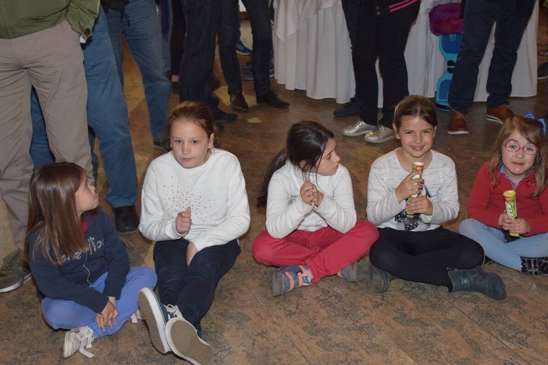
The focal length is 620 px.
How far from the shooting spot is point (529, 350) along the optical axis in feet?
6.99

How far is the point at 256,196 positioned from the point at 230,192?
870 mm

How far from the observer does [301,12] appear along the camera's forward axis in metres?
4.98

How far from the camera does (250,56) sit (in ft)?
21.7

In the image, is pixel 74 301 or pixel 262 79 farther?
pixel 262 79

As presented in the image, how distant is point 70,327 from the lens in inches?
88.3

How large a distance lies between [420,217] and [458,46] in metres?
2.39

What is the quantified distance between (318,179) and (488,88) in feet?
8.02

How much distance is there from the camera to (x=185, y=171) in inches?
99.8

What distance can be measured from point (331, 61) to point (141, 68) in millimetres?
1799

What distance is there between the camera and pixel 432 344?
2.19m

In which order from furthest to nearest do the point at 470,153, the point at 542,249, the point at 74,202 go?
the point at 470,153, the point at 542,249, the point at 74,202

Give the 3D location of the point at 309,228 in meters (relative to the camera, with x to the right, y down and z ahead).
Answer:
(0.16, 0.20, 2.71)

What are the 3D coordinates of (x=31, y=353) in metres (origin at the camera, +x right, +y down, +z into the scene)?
(-0.86, 0.61, 2.23)

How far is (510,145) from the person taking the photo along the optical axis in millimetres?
2590

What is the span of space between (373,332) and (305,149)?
29.3 inches

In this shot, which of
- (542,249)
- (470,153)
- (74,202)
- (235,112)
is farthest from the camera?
(235,112)

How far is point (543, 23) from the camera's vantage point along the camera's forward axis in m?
7.77

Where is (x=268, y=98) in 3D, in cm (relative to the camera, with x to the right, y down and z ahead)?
(-4, -67, 497)

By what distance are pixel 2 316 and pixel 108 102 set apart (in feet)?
3.37

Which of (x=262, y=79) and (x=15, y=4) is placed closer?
(x=15, y=4)

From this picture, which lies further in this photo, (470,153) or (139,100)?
(139,100)

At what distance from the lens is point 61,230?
2136mm
